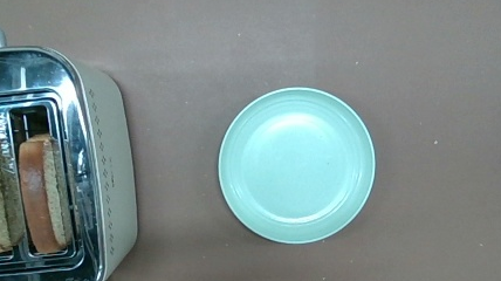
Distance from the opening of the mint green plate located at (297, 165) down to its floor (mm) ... 14
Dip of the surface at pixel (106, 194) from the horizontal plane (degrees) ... 89
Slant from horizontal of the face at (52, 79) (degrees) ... 9
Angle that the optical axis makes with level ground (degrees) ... 87
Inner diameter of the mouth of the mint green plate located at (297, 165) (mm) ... 182
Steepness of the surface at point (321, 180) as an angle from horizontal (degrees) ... 2
